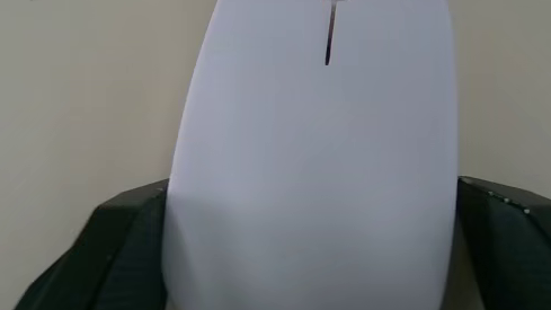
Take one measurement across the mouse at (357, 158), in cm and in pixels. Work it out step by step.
True size: about 5.7 cm
Edge pixels: (177, 142), (456, 167)
Size in the image = sqrt((456 - 177)^2 + (167 - 142)^2) = 280 px
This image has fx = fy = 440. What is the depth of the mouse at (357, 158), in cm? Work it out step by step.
Distance from the camera = focal length * true size / size in the image = 440 * 5.7 / 280 = 9.0 cm
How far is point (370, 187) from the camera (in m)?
0.083
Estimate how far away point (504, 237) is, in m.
0.077
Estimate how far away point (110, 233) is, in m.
0.069
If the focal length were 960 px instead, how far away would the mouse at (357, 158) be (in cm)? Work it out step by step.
Distance from the camera = focal length * true size / size in the image = 960 * 5.7 / 280 = 19.5 cm
